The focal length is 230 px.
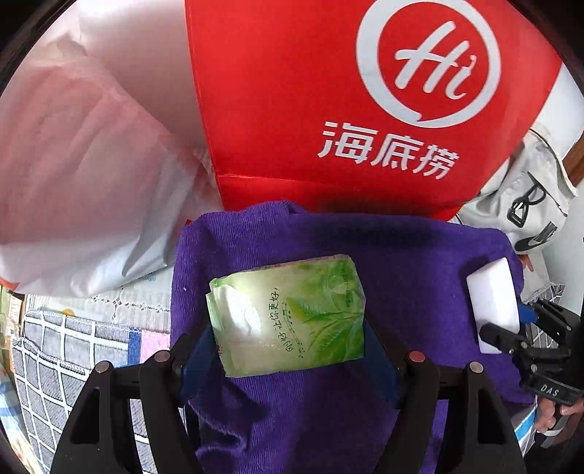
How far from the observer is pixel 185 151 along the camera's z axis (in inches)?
5.48

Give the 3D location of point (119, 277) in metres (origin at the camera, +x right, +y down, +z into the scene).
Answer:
(-0.116, 0.017, 0.122)

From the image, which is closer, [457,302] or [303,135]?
[303,135]

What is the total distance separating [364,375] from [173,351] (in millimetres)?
126

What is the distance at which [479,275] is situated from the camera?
0.150 meters

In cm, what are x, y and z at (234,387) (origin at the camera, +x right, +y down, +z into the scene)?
(-3.4, 8.5, 12.2)

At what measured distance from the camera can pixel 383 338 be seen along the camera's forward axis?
84 millimetres

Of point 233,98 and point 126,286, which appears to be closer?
point 233,98

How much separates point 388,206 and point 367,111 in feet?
0.288

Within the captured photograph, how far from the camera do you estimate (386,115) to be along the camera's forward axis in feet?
0.301

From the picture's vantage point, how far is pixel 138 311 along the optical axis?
0.467 ft

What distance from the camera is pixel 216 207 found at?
0.596ft

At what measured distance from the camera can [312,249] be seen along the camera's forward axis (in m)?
0.156

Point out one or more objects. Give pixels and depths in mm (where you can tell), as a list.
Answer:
- red bag [328, 91]: 83 mm
- purple towel [412, 263]: 177 mm
- checked bedcover [73, 350]
- green tissue pack [288, 313]: 98 mm
- white plastic bag [80, 175]

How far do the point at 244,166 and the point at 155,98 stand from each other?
11.4cm

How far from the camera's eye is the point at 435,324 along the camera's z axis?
0.160 meters

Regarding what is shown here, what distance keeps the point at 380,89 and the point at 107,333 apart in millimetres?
241
